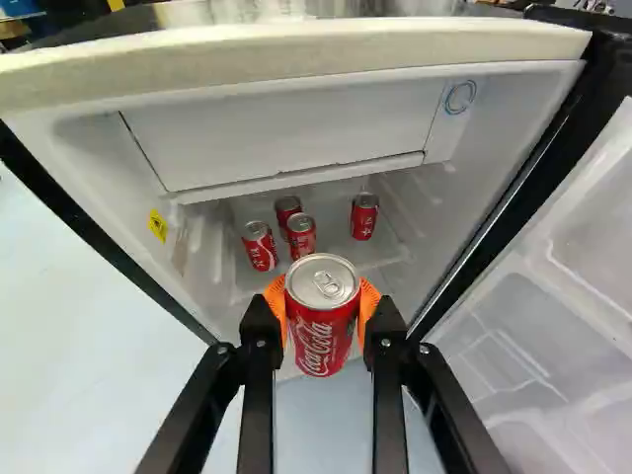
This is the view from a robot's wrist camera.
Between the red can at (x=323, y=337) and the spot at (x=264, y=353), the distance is 5.4 centimeters.
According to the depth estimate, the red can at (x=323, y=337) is 16.4 centimeters from the camera.
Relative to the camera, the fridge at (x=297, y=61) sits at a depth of 14.4 centimeters.
